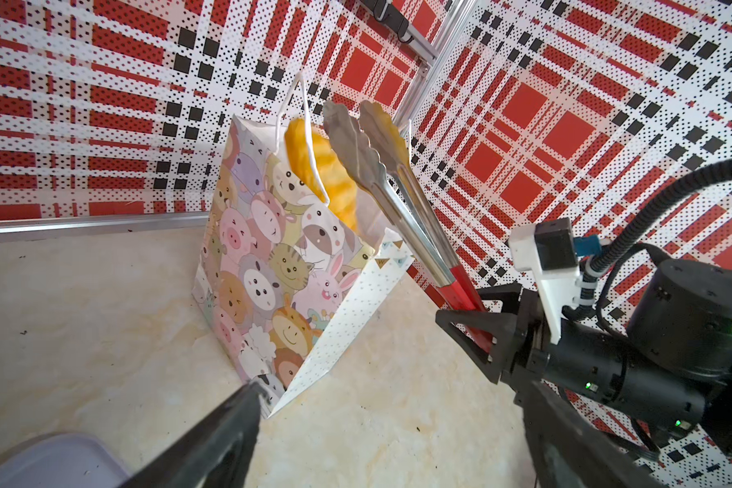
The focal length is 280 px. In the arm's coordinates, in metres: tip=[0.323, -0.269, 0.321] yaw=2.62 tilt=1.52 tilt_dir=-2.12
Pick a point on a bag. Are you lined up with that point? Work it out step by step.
Bag: at (292, 285)
Going straight down, the gripper lands: below the picture
Gap right in the picture ~ -0.044 m
Gap up in the picture ~ 0.169 m
Picture right, in the arm's axes = (cos(yaw), sin(yaw)) = (cos(2.62), sin(2.62)) = (-0.867, 0.498)
Picture up, in the arm's axes = (-sin(yaw), cos(yaw)) = (-0.498, -0.867)
Move = gap right * picture right + gap up * picture up = -0.044 * (-0.867, 0.498) + 0.169 * (-0.498, -0.867) = (-0.046, -0.168) m
New position = tip + move = (0.323, -0.269) + (-0.046, -0.168) = (0.277, -0.437) m
Distance to move = sqrt((-0.046)**2 + (-0.168)**2) = 0.174 m
Lined up (within 0.02 m)? 0.174 >= 0.02, so no
